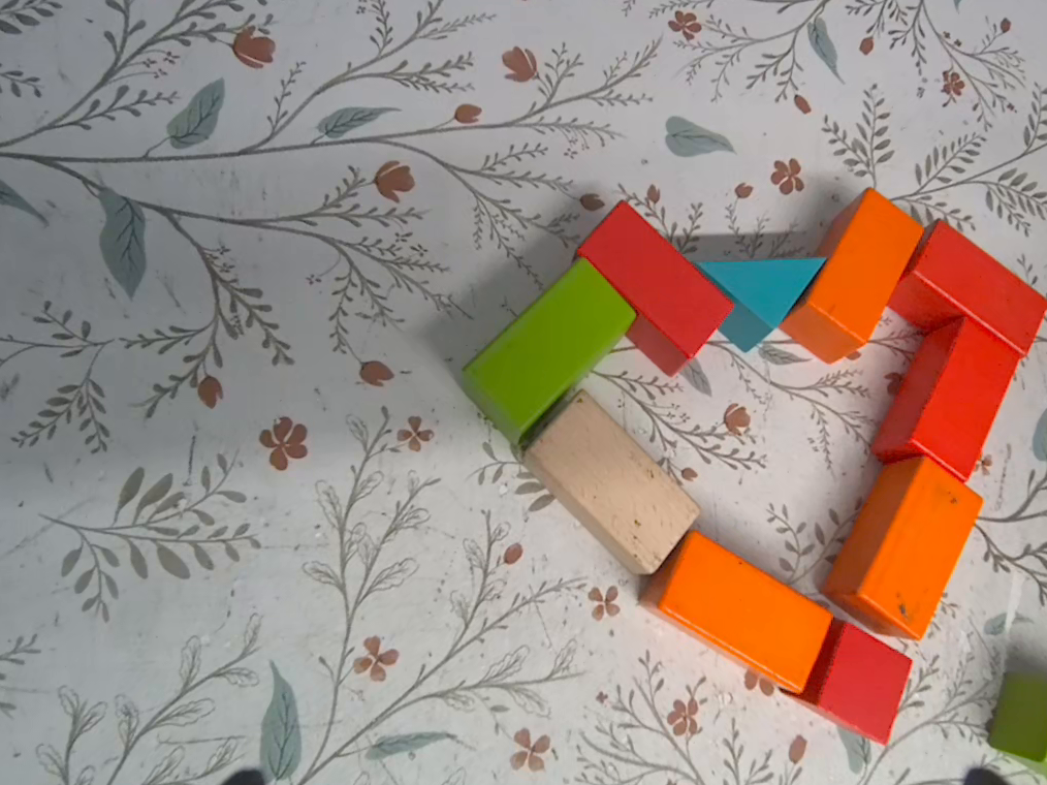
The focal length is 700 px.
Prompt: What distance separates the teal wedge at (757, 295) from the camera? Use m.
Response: Estimated at 0.27 meters.

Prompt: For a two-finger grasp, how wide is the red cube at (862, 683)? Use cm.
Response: Around 3 centimeters across.

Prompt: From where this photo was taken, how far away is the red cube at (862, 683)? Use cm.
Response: Estimated at 25 centimeters.

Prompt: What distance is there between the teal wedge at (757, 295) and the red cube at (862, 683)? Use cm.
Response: Somewhere around 14 centimeters.

